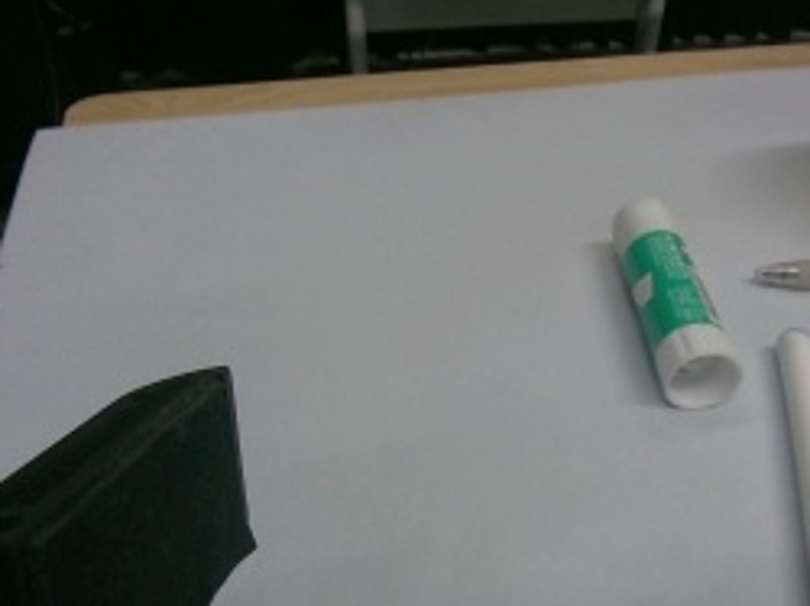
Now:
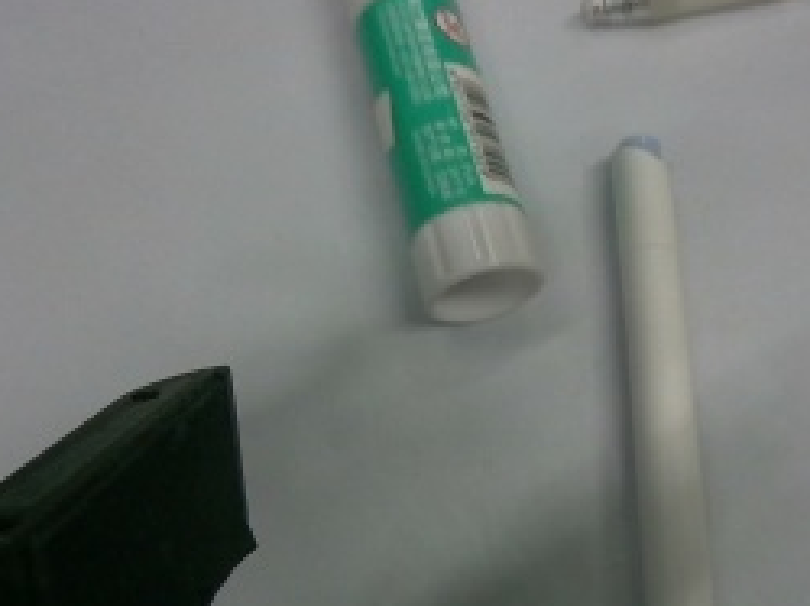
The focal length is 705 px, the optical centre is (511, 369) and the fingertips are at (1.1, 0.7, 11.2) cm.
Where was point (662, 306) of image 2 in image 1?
out of view
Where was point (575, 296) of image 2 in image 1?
[754, 409]
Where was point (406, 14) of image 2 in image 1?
[664, 241]
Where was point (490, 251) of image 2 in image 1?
[716, 347]
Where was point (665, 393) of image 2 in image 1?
out of view
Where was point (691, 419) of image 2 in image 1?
out of view
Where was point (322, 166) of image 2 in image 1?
[588, 321]
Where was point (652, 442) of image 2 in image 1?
out of view
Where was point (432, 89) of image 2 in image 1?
[680, 273]
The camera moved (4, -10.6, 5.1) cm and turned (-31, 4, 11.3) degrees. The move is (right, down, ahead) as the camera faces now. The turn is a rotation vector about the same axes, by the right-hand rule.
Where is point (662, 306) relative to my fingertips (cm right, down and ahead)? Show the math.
Same point in image 1: out of view, so can't triangulate
Depth by eye ≈ 14.6 cm
Right of the camera = (x - centre x) * depth / focal length = (662 - 511) * 14.6 / 705 = 3.1 cm
Down from the camera = (y - centre y) * depth / focal length = (306 - 369) * 14.6 / 705 = -1.3 cm
From the fingertips = (right, down, depth) - fingertips = (3.1, -1.3, 14.6) - (1.1, 0.7, 11.2) = (2.0, -2.0, 3.4) cm
Is that point where the fingertips would close? no
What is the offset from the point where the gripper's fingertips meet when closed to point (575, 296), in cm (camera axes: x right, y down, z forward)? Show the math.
Same point in image 1: (754, 409)
Lens distortion: small
Corrected for the turn = (754, 409) rotated by (31, -4, -11.3) degrees = (693, -49)
Disparity in y = -49 - 296 = -345 px
Pixels from centre = -49 - 369 = -418 px
Depth = (focal length * move down - pixels from centre * move ahead) / disparity = (705 * (-10.6) - (-418) * 5.1) / (-345) = (-7473 - (-2131.8)) / (-345) = -5341.2 / (-345) = 15.5 cm
Right of the camera = (x - centre x) * depth / focal length = (575 - 511) * 15.5 / 705 = 1.4 cm
Down from the camera = (y - centre y) * depth / focal length = (296 - 369) * 15.5 / 705 = -1.6 cm
From the fingertips = (right, down, depth) - fingertips = (1.4, -1.6, 15.5) - (1.1, 0.7, 11.2) = (0.3, -2.3, 4.3) cm
Is that point where the fingertips would close? no
